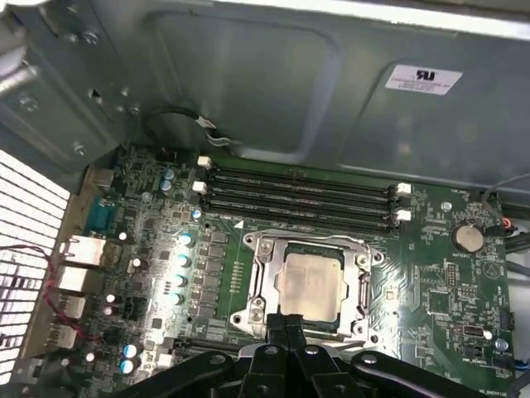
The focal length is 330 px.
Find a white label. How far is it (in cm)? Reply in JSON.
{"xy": [407, 78], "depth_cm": 15.4}
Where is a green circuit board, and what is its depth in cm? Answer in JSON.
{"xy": [433, 290], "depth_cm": 23.3}
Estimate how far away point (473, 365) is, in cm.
21.9
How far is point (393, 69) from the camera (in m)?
0.150
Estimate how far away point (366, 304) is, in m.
0.223
